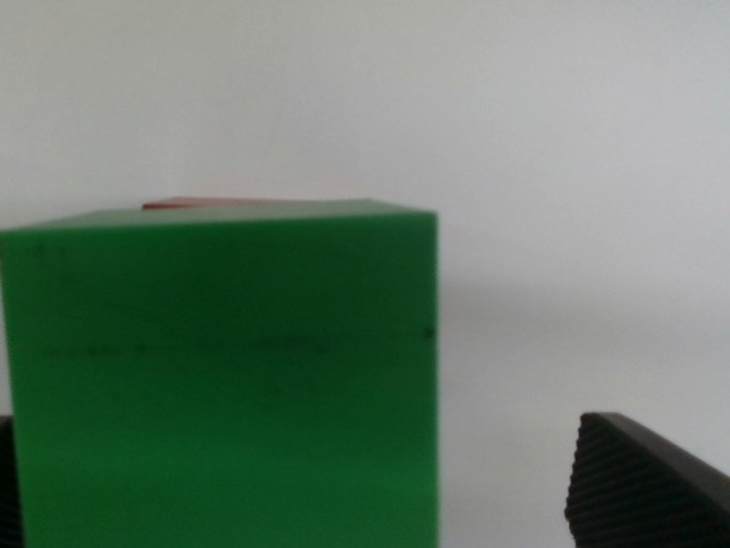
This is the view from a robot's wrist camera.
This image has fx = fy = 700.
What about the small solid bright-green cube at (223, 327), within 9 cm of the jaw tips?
Yes.
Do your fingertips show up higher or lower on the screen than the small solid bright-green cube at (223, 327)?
Lower.
